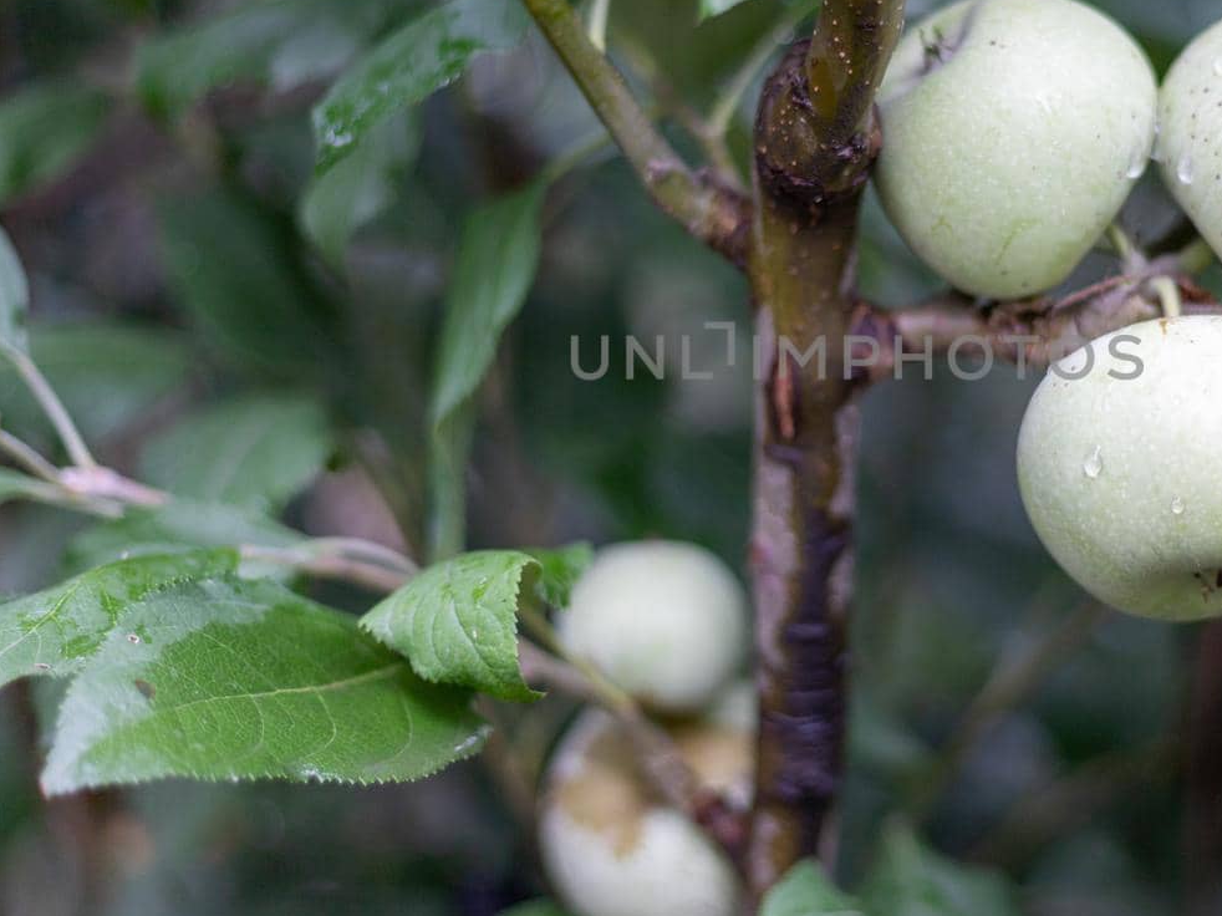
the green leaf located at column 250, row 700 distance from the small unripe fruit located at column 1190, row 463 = 6.9 in
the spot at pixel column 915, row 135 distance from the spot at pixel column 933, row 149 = 0.2 in
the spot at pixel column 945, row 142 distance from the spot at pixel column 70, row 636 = 7.4 in
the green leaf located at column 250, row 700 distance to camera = 15.3 in
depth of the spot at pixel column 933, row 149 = 16.6 in
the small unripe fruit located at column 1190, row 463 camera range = 15.2 in
